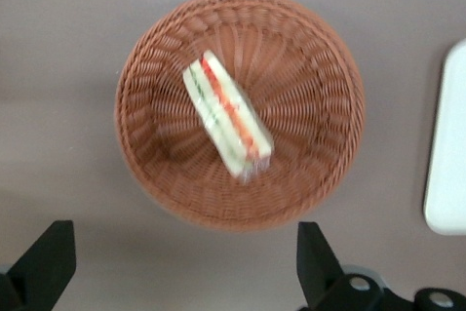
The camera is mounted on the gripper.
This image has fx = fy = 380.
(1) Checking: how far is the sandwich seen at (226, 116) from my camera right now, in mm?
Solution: ~403 mm
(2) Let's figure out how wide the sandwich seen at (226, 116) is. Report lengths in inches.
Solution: ~2.1 in
